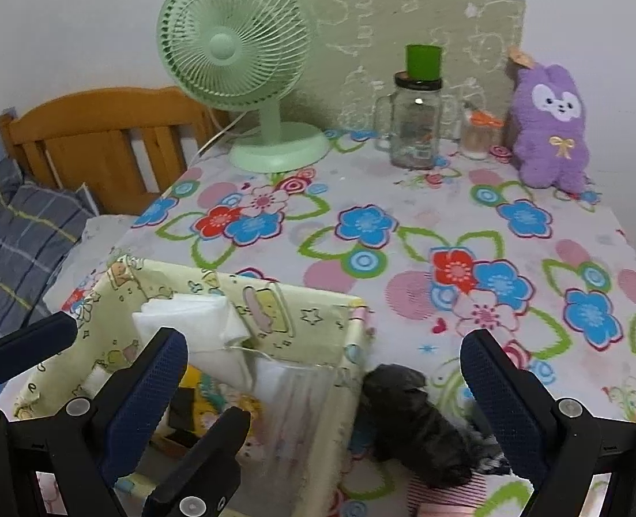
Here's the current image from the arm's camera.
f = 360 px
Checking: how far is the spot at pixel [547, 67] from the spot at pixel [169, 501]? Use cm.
69.0 centimetres
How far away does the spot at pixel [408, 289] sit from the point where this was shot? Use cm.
34.4 centimetres
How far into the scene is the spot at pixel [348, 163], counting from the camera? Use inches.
21.5 inches
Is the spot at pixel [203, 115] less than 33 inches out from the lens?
Yes
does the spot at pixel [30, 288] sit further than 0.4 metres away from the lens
Yes
